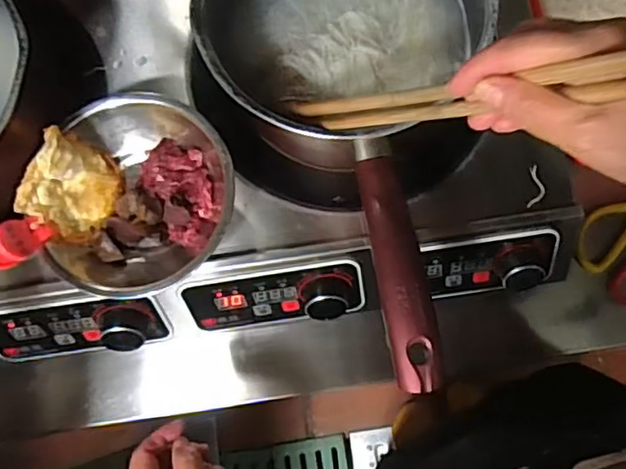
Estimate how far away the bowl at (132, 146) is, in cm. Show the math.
Edges: (134, 92), (134, 297)
Actual size: about 17.3 cm
Size in the image = 297 - 92 = 205 px
Focal length: about 620 px
Distance from the camera = focal length * actual size / size in the image = 620 * 17.3 / 205 = 52.3 cm
